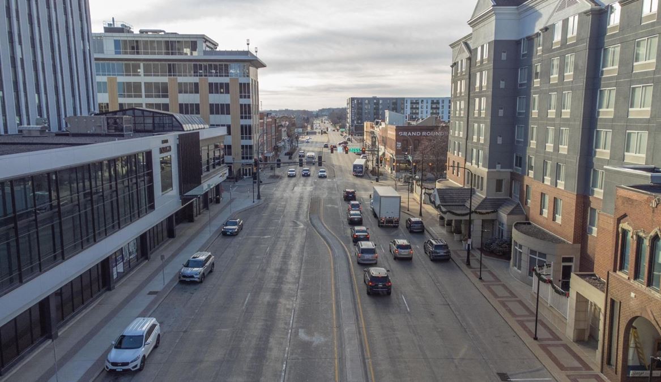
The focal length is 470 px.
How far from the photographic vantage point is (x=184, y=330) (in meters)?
25.6

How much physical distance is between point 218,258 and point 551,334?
25.9m

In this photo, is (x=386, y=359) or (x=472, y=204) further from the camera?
(x=472, y=204)

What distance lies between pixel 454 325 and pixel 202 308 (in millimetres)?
14869

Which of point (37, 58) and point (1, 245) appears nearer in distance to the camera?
point (1, 245)

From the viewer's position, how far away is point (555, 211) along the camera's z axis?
114 ft

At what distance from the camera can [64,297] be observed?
26.3 m

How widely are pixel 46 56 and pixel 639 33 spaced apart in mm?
58015

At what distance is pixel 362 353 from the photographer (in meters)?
22.9

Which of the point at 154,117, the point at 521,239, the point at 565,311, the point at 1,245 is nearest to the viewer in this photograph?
the point at 1,245

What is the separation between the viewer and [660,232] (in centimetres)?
1819

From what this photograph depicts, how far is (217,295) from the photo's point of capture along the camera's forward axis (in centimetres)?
3105

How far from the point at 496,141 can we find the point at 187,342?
31855 mm

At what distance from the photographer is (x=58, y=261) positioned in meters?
24.5

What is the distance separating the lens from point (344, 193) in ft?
239

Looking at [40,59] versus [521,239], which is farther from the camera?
[40,59]

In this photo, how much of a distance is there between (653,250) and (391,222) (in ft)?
110

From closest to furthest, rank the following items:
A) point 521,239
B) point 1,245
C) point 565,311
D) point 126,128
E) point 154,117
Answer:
point 1,245, point 565,311, point 521,239, point 126,128, point 154,117

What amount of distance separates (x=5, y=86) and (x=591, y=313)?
53.9 m

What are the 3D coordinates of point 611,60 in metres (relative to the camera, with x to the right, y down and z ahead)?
(17.30, -8.06, 29.23)

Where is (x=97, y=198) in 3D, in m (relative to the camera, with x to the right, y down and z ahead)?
(-14.41, 0.45, 29.31)

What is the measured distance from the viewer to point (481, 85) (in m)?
45.7

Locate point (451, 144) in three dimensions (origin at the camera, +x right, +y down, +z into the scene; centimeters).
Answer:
(1443, -555, 5678)
